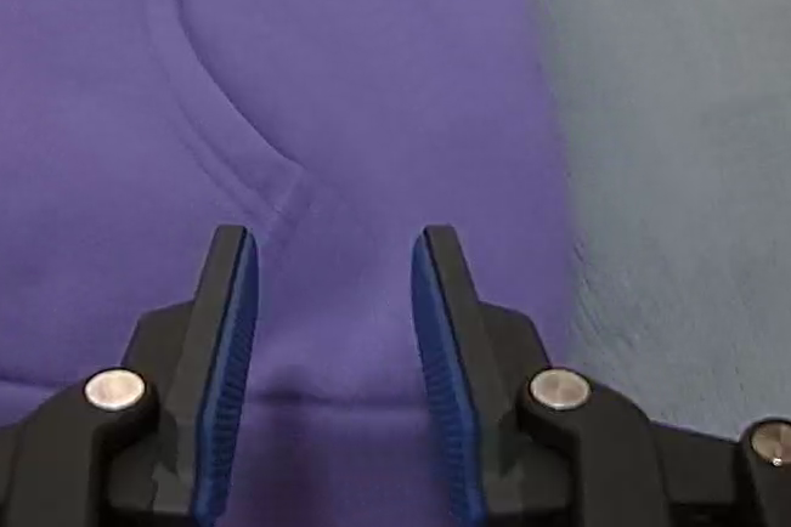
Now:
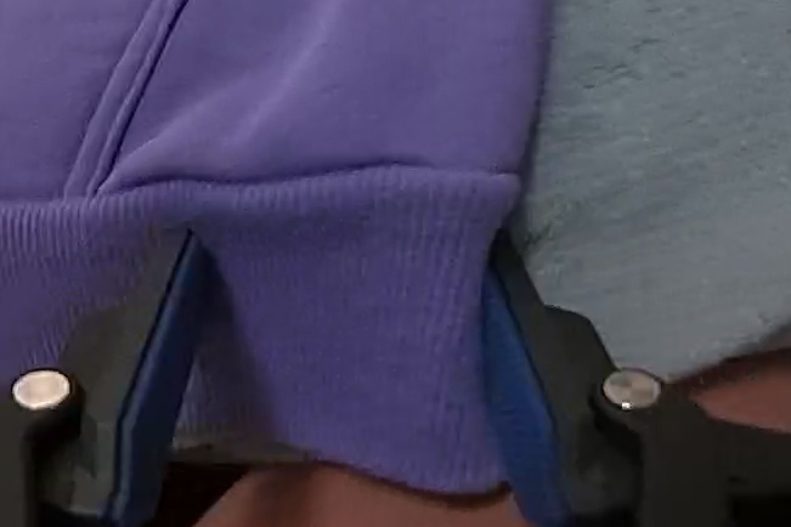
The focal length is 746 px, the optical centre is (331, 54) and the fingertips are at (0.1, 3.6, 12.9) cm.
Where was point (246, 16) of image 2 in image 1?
[330, 265]
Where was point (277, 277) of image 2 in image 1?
[368, 478]
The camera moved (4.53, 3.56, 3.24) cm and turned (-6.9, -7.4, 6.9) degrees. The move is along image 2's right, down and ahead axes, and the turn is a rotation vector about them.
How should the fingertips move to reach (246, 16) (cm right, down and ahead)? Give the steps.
Match in image 1: (330, 265)
Lens distortion: small
Without the rotation = (330, 265) rotated by (6.9, 7.4, -6.9) degrees = (445, 165)
Disparity in x = 445 - 246 = 199 px
Pixels from centre = 445 - 331 = 114 px
Depth = (focal length × move right - pixels from centre × move ahead) / disparity = (746 × 4.53 - 114 × 3.24) / 199 = (3379.38 - 369.36) / 199 = 3010.02 / 199 = 15.1 cm
Right of the camera = (x - centre x) × depth / focal length = (246 - 331) × 15.1 / 746 = -1.7 cm
Down from the camera = (y - centre y) × depth / focal length = (16 - 54) × 15.1 / 746 = -0.8 cm
From the fingertips = (right, down, depth) - fingertips = (-1.7, -0.8, 15.1) - (0.1, 3.6, 12.9) = (-1.8, -4.4, 2.2) cm
Is that point where the fingertips would close? no
